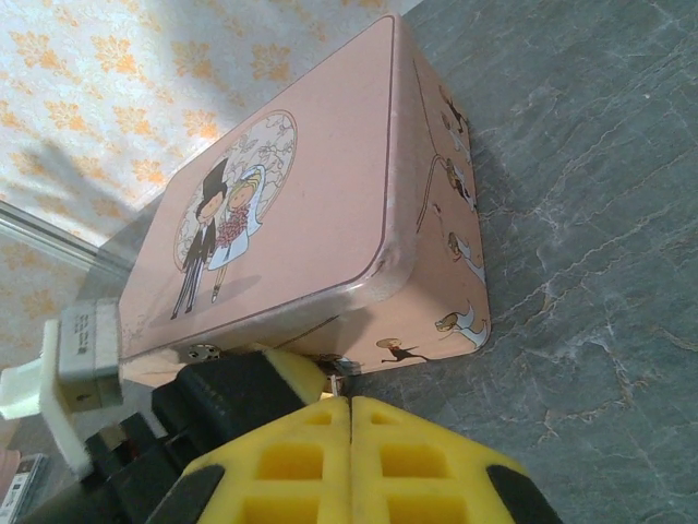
### So how far away from us is the surface at (653, 448) in this picture, in centimeters?
14.4

### Is the surface at (25, 259) further away from the camera than the surface at (310, 230)? Answer yes or no.
yes

### whats closer to the camera the surface at (216, 70) or the surface at (267, 262)
surface at (267, 262)

### Can you tell how far the surface at (285, 328) is from the camera, in centimeters?
18.0

